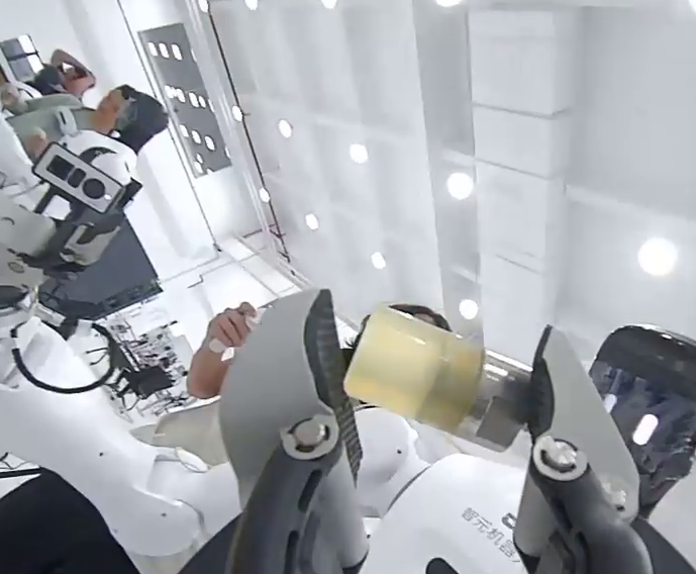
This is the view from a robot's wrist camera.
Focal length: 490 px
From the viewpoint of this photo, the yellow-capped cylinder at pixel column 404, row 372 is 4.7 inches away.
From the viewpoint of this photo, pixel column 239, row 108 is 264.0 inches away.
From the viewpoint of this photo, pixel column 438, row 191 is 161.5 inches away.
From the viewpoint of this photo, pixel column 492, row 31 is 123.0 inches away.
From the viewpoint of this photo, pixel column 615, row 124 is 102.2 inches away.
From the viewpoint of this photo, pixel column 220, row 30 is 249.9 inches away.
